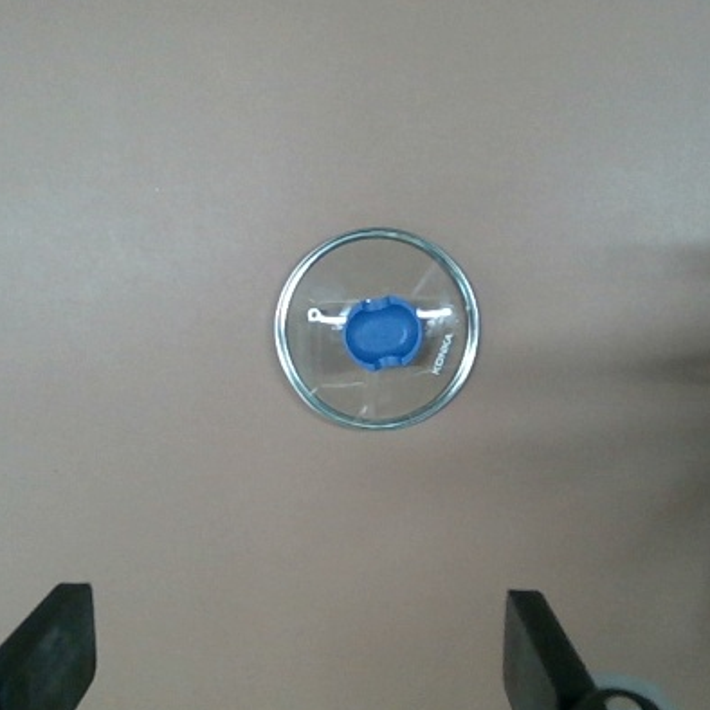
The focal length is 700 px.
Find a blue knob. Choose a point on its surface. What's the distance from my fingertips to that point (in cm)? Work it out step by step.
Where the fingertips would meet: pixel (300, 630), depth ~ 16.4 cm
Blue knob: pixel (384, 330), depth ~ 54.3 cm
Ahead = object depth - fingertip depth = 54.3 - 16.4 = 37.9 cm
Right of the fingertips ~ 4.2 cm
Down from the fingertips ~ -9.0 cm
Distance = sqrt(ahead**2 + right**2 + down**2) = sqrt(37.9**2 + 4.2**2 + (-9.0)**2) = 39.2 cm
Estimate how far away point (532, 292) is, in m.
0.599
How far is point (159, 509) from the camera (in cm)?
61.3
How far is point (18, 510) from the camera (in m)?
0.611
